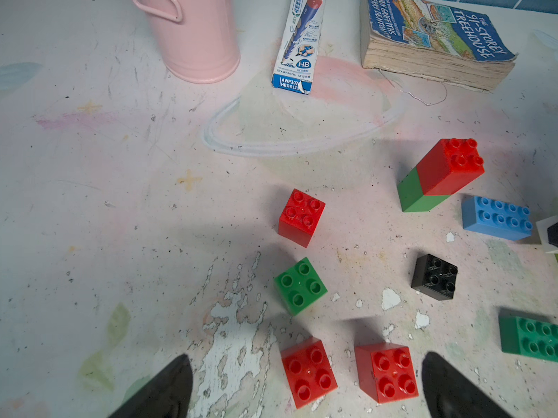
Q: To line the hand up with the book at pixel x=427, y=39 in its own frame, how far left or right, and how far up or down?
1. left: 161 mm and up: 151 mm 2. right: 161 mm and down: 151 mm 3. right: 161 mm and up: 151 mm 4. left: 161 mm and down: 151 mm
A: 3
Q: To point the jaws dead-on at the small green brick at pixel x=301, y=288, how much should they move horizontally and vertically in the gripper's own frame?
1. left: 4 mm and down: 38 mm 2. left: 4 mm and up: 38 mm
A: 1
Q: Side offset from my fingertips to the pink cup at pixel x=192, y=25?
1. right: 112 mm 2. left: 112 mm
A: 2
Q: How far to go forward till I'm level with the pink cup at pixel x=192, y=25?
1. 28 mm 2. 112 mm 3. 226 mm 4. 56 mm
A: 3
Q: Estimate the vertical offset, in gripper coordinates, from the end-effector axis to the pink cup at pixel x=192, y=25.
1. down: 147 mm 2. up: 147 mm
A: 2
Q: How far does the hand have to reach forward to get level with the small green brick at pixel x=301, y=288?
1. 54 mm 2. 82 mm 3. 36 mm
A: 2
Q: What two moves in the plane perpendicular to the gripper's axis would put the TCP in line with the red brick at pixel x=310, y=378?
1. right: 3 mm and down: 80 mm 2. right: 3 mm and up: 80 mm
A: 1
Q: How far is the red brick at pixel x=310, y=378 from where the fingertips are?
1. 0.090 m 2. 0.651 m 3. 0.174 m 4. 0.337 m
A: 1
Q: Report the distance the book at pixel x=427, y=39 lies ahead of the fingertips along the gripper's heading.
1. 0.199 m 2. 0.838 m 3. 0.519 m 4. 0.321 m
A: 4
